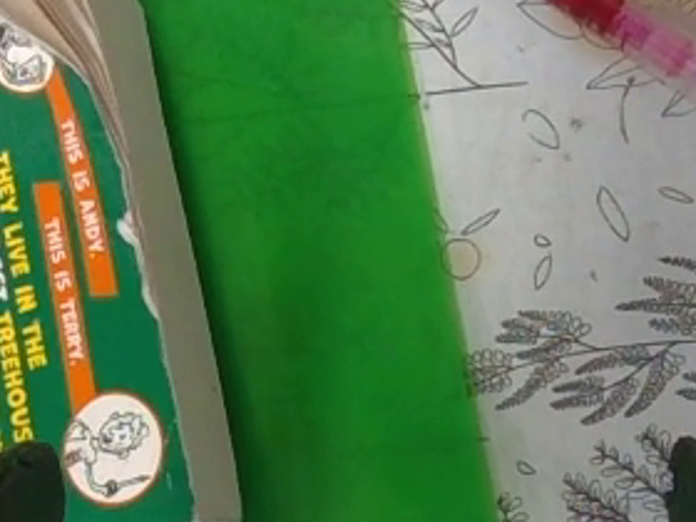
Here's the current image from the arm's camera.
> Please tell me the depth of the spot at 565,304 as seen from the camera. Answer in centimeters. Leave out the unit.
23.5
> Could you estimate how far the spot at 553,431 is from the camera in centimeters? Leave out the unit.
23.3
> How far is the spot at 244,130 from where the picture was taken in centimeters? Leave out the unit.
26.1
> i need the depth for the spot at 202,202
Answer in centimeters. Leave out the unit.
26.2
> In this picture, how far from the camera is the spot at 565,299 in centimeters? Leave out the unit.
23.5
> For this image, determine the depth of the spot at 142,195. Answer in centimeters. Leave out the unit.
23.2
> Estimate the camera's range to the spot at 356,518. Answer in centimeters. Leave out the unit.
24.2
